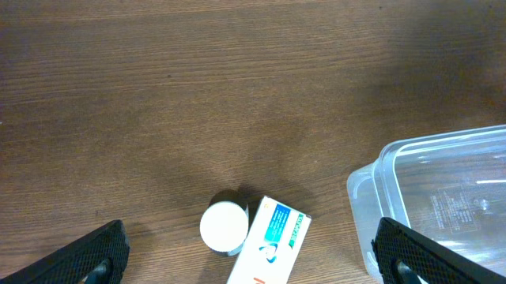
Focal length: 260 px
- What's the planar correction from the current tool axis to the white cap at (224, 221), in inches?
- 0.7 in left, then 1.6 in down
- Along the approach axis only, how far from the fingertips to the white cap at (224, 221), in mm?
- 50 mm
